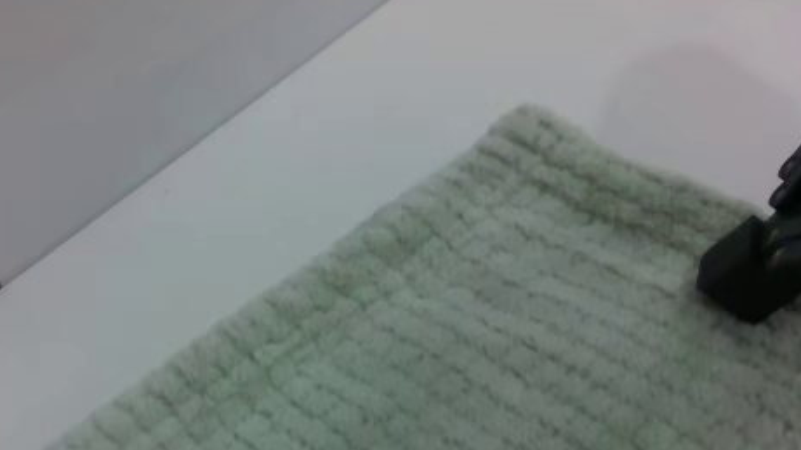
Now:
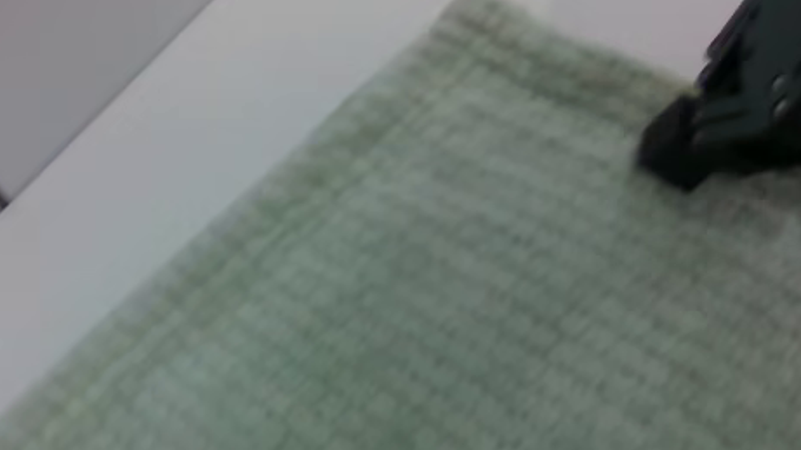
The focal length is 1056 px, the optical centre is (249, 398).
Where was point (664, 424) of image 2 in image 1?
out of view
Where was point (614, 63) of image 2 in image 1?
[682, 190]
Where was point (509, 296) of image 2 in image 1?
[566, 431]
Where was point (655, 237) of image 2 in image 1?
[738, 377]
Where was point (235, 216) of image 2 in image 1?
[244, 321]
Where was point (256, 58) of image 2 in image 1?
[276, 165]
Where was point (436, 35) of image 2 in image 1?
[483, 151]
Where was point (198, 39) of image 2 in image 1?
[214, 143]
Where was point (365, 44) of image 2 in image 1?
[398, 159]
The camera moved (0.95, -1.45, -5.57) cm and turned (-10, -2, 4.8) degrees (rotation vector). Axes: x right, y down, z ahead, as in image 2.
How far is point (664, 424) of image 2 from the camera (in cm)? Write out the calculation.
Match in image 1: out of view, so can't triangulate
Depth ≈ 28.7 cm
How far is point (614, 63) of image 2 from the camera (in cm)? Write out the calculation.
Match in image 1: (682, 190)
Lens distortion: small
Corrected for the turn = (682, 190) rotated by (10, 2, -4.8) degrees = (723, -56)
Parallax in y = -56 - 63 = -119 px
Pixels from centre = -56 - 398 = -454 px
Depth = (focal length × move down - pixels from centre × move ahead) / parallax = (1056 × (-1.45) - (-454) × (-5.57)) / (-119) = (-1531.2 - 2528.78) / (-119) = -4059.98 / (-119) = 34.1 cm
